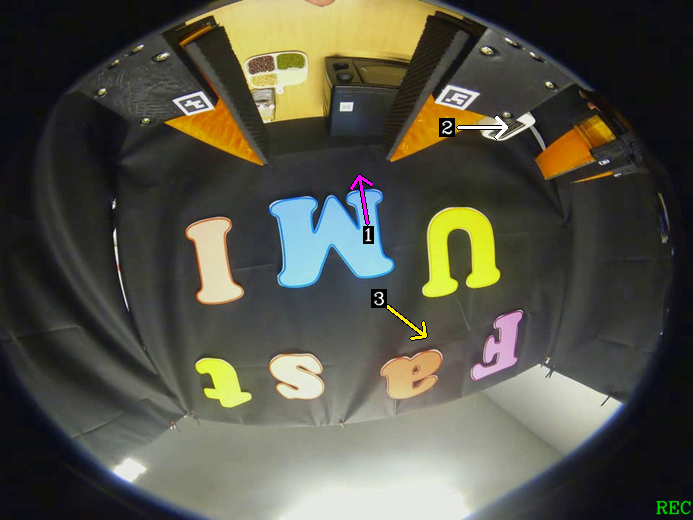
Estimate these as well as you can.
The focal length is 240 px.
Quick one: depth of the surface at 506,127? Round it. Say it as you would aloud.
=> forty-nine centimetres
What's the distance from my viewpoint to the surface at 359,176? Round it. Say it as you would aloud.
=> sixty-six centimetres
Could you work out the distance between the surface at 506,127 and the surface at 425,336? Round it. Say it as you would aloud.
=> eighty-four centimetres
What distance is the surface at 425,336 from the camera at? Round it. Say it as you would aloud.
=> seventy-one centimetres
